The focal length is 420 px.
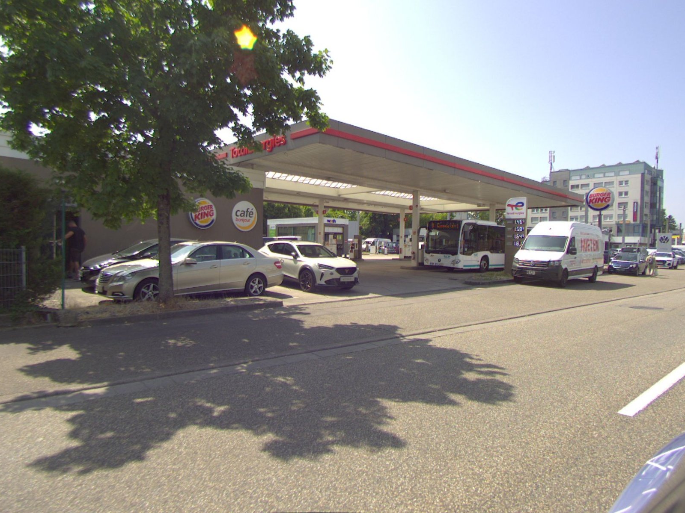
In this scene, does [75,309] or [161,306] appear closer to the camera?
[75,309]

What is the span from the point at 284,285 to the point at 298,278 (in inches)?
32.8

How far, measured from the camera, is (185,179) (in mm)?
8719

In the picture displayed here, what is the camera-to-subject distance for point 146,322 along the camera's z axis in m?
7.40

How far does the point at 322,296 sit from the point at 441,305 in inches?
126

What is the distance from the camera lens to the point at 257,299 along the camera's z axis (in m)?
10.1

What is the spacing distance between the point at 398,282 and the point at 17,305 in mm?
12387

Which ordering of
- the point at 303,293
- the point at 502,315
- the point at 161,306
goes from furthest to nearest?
the point at 303,293 > the point at 502,315 > the point at 161,306

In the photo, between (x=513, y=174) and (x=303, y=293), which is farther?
(x=513, y=174)

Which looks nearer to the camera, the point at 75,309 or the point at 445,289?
the point at 75,309

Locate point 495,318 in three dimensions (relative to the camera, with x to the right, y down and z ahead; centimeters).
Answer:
(345, 134, 982)

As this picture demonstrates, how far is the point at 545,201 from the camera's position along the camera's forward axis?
3563 cm

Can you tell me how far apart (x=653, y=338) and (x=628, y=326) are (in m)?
1.29

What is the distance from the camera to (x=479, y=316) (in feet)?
32.2

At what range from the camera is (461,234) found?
941 inches

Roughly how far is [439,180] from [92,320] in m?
20.8

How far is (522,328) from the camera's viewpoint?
8677 mm

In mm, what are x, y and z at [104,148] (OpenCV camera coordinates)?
(-4517, -1980, 7807)

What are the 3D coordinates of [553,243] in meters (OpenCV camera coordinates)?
(9.41, -0.55, 19.53)

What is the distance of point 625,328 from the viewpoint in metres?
8.75

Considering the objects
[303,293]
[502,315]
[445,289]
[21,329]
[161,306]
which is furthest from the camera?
[445,289]

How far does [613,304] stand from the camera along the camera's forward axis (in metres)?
12.9

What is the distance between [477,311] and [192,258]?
7.62 metres
